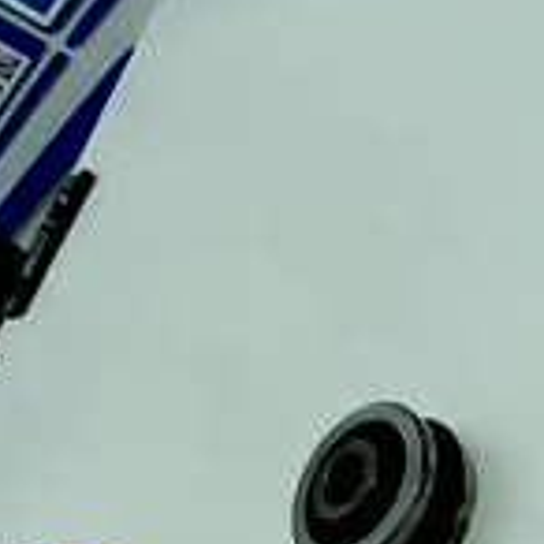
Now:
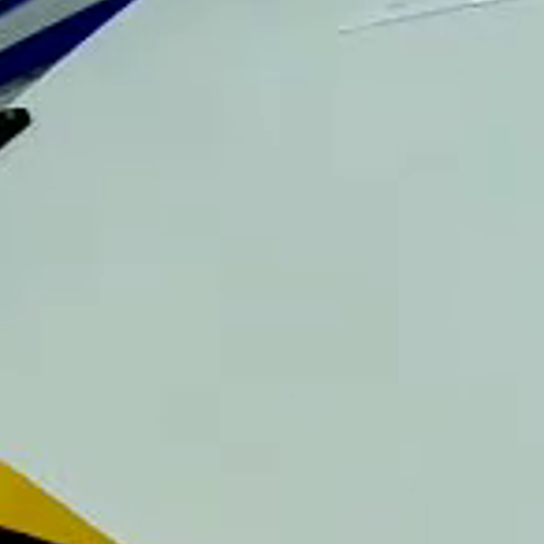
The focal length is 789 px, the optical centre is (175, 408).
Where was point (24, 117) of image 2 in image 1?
[86, 181]
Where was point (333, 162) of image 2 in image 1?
[357, 75]
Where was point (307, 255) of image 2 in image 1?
[366, 153]
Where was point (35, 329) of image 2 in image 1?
[166, 329]
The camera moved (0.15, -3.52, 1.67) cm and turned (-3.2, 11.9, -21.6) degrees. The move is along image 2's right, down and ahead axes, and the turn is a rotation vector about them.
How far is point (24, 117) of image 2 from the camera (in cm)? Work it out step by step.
In image 1: (86, 181)
Lens distortion: too large to triangulate
Estimated depth ≈ 65.9 cm
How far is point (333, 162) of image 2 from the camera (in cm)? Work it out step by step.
In image 1: (357, 75)
Lens distortion: too large to triangulate
Estimated depth ≈ 31.3 cm
